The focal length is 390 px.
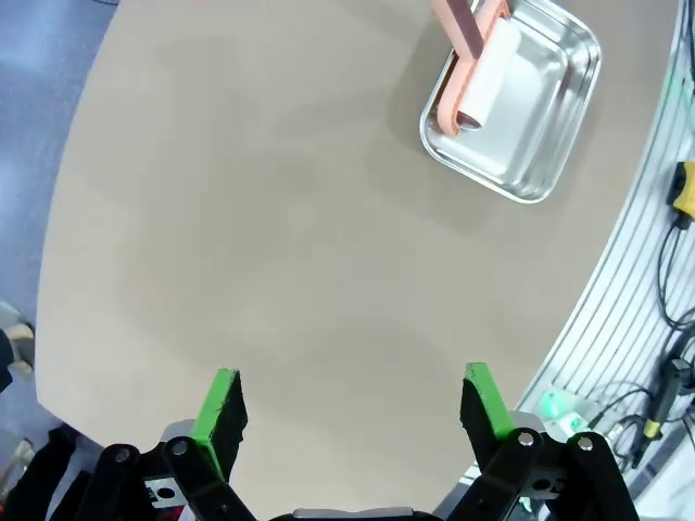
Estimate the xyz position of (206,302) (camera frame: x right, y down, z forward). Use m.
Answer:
(-0.144, 0.037, 0.390)

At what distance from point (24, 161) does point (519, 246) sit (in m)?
1.802

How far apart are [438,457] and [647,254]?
45.7 cm

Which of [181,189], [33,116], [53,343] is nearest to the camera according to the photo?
[181,189]

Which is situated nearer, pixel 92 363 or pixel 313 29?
pixel 313 29

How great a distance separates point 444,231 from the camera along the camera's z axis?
1.204ft

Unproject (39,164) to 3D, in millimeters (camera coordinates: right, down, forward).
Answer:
(-1254, -417, 1226)

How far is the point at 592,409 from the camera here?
56.2 centimetres

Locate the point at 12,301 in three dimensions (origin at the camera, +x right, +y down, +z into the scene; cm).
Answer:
(-157.1, 16.3, 137.3)

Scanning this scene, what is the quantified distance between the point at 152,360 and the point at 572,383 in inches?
24.56

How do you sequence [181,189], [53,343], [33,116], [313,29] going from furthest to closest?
[33,116] → [53,343] → [181,189] → [313,29]

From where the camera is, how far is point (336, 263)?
377mm

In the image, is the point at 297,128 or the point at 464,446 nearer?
the point at 297,128

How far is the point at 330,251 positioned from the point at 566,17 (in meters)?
0.315

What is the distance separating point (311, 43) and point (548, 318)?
36.8cm

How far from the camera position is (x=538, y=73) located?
0.324 metres

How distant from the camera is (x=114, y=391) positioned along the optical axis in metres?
0.425

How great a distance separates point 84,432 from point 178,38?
1.742 feet

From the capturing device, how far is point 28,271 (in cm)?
133.6

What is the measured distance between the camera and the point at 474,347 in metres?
0.395

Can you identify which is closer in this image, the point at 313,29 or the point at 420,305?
the point at 313,29

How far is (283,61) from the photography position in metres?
0.331

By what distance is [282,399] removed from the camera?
41.6cm
